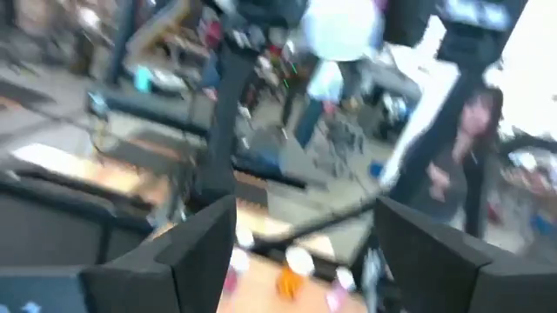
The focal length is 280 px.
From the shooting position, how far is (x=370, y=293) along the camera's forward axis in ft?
1.79

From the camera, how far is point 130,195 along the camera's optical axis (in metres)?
0.59

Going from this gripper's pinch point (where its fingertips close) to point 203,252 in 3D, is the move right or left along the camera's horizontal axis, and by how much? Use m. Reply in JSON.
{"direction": "left", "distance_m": 0.030}

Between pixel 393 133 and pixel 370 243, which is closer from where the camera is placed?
pixel 370 243

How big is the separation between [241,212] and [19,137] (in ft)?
7.53

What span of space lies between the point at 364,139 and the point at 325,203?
1.25m

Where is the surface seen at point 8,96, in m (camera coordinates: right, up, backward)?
(-2.486, 0.574, -2.545)

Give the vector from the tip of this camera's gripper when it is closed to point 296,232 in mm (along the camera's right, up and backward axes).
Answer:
(21, -130, -462)

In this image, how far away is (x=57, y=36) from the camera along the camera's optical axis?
11.272ft

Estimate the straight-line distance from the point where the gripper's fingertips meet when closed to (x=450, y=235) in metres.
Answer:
0.05

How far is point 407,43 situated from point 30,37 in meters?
4.54

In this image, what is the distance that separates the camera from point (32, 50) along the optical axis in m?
3.33

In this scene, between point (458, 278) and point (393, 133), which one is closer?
point (458, 278)

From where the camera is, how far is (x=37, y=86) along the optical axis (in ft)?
9.74

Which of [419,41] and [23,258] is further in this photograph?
[23,258]

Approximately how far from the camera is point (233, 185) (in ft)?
1.74

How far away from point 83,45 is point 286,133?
11.901 ft

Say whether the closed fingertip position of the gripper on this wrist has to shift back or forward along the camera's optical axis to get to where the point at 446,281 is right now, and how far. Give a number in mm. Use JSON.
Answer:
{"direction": "back", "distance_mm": 43}

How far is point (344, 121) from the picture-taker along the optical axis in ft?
12.18

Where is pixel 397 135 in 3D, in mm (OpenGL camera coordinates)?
(1578, 323, -3818)

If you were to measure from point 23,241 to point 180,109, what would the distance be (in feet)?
1.67

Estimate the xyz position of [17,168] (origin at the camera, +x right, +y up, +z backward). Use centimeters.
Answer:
(-49.8, -1.8, -52.7)

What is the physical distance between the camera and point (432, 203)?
1.811ft

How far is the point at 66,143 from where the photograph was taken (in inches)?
88.26

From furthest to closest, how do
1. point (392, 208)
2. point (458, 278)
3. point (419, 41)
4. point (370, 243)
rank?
point (370, 243) > point (419, 41) > point (392, 208) > point (458, 278)

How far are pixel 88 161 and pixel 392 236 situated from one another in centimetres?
74.8

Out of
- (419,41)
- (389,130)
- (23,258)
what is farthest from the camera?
(389,130)
